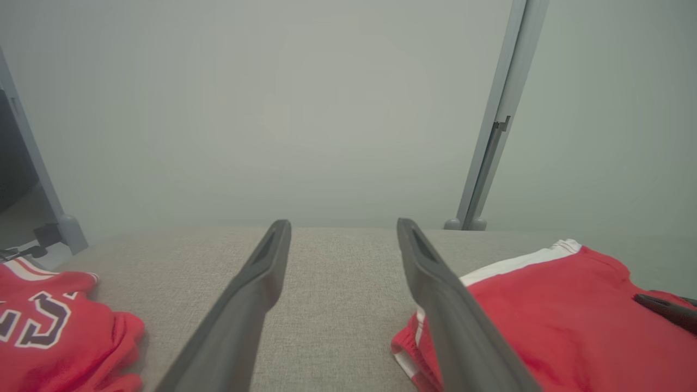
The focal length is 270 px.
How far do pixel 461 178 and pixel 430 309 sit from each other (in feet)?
2.096

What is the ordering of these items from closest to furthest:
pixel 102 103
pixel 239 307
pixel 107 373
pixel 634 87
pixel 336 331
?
pixel 239 307, pixel 107 373, pixel 336 331, pixel 102 103, pixel 634 87

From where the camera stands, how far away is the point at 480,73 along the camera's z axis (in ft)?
1.797

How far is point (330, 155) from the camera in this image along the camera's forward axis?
604 millimetres

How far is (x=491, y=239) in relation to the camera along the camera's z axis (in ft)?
1.252

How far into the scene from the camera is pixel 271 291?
0.264 feet

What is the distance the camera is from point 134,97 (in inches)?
20.25

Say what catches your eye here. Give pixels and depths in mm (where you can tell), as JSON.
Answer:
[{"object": "jersey", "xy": [48, 327]}, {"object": "shorts", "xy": [544, 316], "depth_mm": 216}, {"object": "grey post", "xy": [489, 141], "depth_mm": 630}]

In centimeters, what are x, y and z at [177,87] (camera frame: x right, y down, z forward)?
(-33.7, -23.8, 51.6)

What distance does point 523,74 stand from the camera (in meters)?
0.557

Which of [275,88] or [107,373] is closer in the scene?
[107,373]

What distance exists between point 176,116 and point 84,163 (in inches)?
9.60

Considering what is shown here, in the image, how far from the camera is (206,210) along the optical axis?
0.639 meters

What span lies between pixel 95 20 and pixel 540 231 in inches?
44.04

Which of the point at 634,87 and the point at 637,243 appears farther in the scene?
the point at 634,87

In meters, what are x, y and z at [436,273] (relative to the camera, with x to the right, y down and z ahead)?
(0.026, 0.019, 0.078)

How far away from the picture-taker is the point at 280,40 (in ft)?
1.631

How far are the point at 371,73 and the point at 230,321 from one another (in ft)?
1.848
